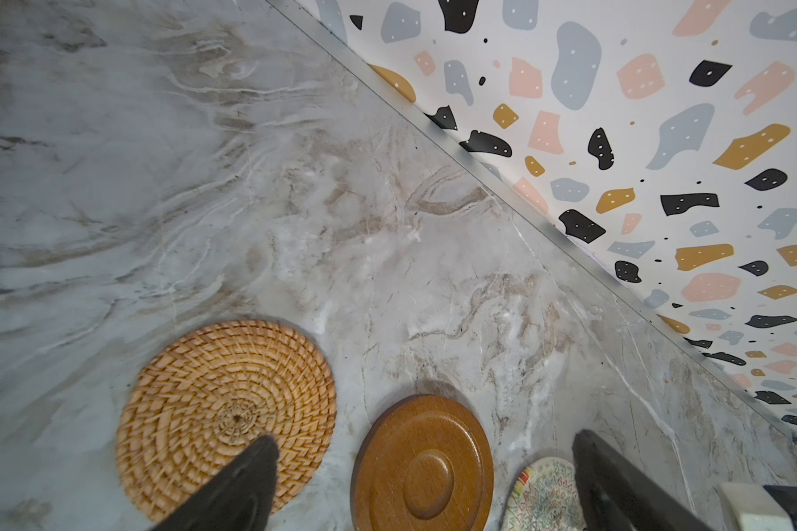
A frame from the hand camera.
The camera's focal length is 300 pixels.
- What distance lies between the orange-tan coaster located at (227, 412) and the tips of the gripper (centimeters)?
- about 13.6 cm
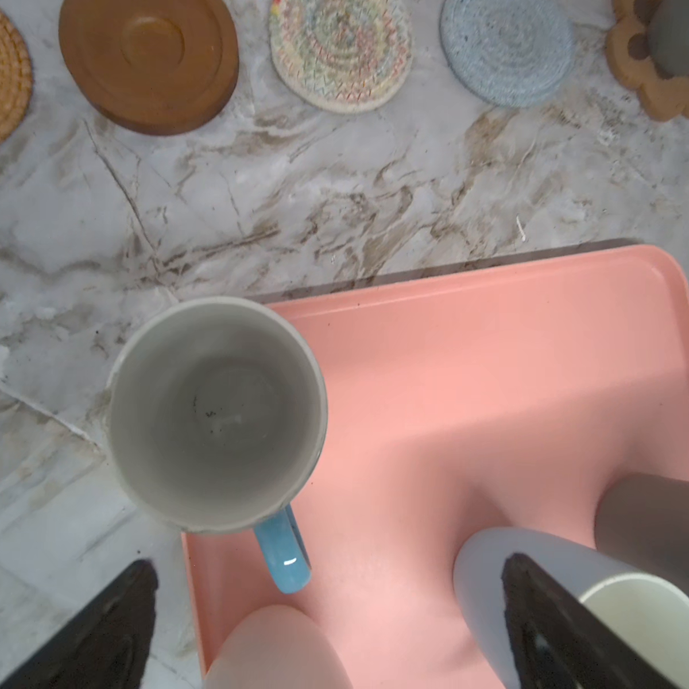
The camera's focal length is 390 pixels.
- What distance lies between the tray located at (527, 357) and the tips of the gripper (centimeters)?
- about 24.2 cm
